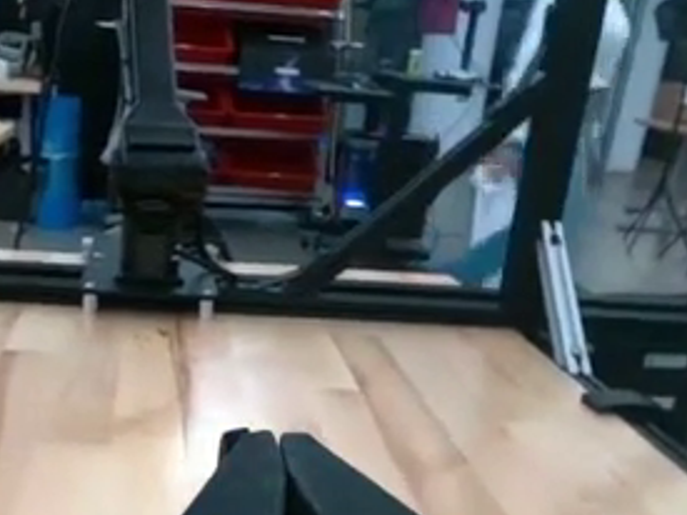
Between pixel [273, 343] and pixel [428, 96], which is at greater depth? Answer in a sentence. Of pixel [273, 343] and pixel [428, 96], the more distant from the viewpoint is pixel [428, 96].
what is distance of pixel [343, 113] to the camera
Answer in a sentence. The depth of pixel [343, 113] is 4666 mm.
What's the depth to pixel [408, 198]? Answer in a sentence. Looking through the camera, pixel [408, 198] is about 783 mm away.
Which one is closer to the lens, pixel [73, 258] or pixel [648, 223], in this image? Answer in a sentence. Between pixel [73, 258] and pixel [648, 223], the lens is nearest to pixel [73, 258].
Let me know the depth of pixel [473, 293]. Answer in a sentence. Pixel [473, 293] is at a depth of 868 mm.
